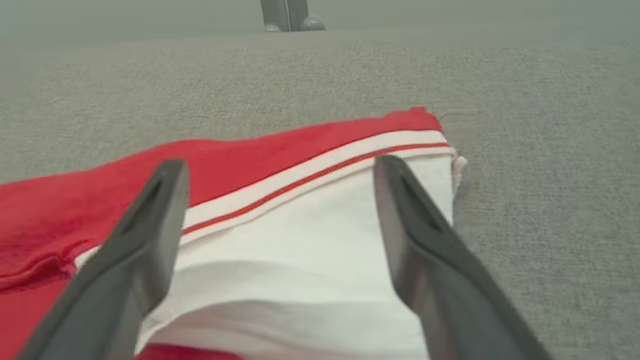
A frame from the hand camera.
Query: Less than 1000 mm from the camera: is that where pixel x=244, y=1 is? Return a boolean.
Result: True
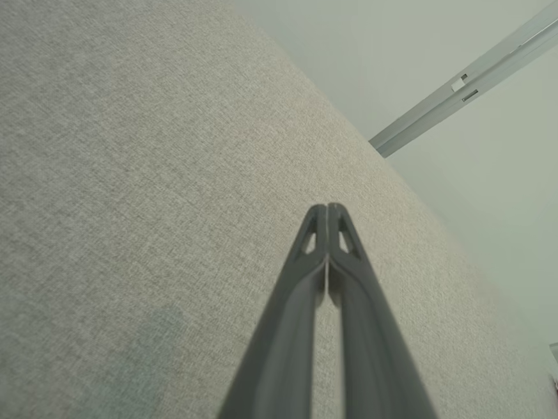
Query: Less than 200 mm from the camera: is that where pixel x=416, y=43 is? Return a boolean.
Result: False
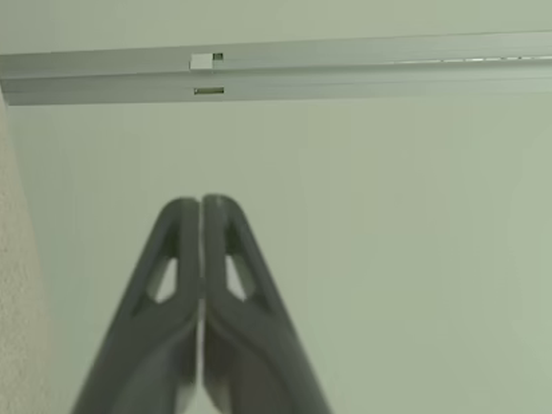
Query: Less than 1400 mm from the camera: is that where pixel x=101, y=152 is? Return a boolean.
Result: True
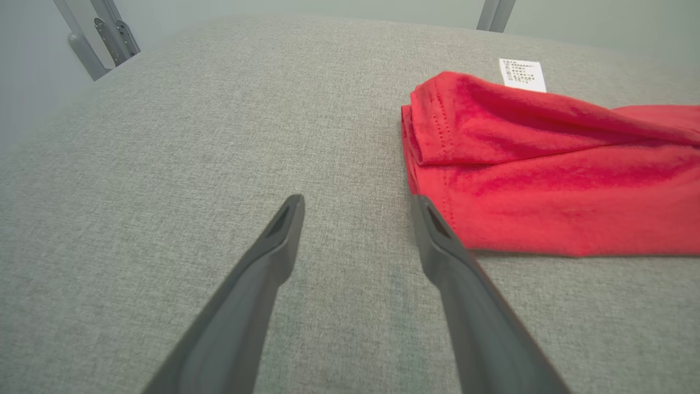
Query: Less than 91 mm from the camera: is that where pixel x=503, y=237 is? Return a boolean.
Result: False
